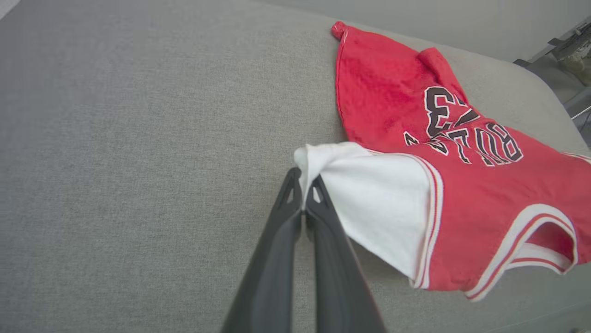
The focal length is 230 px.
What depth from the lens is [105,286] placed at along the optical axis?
0.585ft

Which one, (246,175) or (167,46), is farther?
(167,46)

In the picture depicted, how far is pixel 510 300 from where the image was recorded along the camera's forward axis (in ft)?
0.868

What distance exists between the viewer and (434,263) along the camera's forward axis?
0.508ft

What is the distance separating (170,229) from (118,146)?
0.319 feet

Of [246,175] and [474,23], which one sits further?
[474,23]

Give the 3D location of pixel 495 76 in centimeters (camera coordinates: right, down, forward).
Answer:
(41.4, -16.9, 44.8)

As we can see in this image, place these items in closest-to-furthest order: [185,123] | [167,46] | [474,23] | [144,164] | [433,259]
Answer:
1. [433,259]
2. [144,164]
3. [185,123]
4. [167,46]
5. [474,23]

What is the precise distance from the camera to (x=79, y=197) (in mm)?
193

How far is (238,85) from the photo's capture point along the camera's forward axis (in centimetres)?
27.3

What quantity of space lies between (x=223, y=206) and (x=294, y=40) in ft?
0.852

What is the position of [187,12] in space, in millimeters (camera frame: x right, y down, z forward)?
(-150, -205, 310)

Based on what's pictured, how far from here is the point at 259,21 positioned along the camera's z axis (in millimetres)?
333

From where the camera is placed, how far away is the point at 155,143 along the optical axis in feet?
0.736

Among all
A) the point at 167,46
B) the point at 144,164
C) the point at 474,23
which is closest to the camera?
the point at 144,164

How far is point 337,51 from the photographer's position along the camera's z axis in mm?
331

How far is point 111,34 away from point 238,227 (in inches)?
11.15

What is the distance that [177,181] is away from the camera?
0.711 ft

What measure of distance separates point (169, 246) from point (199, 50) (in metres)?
0.231

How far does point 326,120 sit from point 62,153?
0.273m

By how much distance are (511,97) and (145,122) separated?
61.8 cm

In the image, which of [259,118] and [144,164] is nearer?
[144,164]

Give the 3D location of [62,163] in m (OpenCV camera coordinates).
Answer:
(-0.215, 0.004, 0.200)
